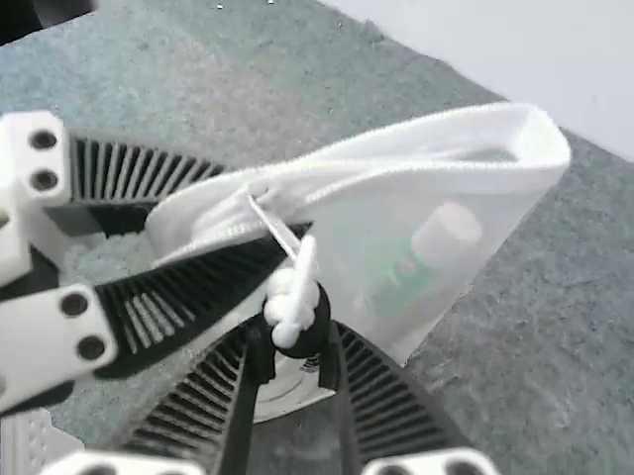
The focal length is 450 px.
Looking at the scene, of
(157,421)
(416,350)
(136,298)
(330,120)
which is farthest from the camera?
(330,120)

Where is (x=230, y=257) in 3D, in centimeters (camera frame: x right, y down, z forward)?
(-2.9, 0.6, 13.6)

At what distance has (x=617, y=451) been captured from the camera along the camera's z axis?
27.0cm

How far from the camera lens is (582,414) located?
0.282m

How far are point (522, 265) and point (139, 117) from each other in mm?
375

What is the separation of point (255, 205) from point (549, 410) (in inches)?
9.91

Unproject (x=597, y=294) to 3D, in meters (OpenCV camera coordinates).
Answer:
(0.199, 0.041, 0.327)

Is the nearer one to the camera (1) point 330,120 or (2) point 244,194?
(2) point 244,194

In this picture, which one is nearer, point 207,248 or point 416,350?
point 207,248

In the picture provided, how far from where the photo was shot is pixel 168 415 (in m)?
0.084

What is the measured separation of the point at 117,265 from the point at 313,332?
26.6 centimetres

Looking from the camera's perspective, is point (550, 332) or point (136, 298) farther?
point (550, 332)

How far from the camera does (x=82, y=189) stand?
12.3 cm

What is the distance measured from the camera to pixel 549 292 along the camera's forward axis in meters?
0.326

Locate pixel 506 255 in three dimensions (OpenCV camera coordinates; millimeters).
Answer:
(139, 13, 343)

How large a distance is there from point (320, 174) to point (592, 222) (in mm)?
313

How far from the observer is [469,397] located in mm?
286

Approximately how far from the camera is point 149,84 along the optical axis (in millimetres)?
472

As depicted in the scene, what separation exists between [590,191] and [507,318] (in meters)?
0.153

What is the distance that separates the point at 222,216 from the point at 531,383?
249 mm

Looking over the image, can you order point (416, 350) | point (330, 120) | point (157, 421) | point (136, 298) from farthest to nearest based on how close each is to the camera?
1. point (330, 120)
2. point (416, 350)
3. point (136, 298)
4. point (157, 421)

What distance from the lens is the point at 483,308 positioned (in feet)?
1.045

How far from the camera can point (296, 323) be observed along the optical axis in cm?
11.4
